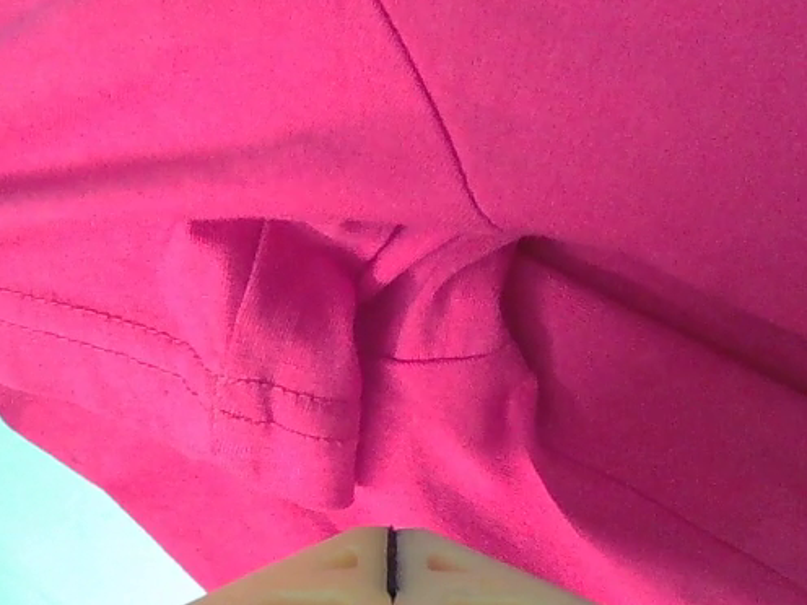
How far is the smooth red cloth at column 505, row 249 from the end of the gripper fingers, in cm?
5.0 cm, roughly.
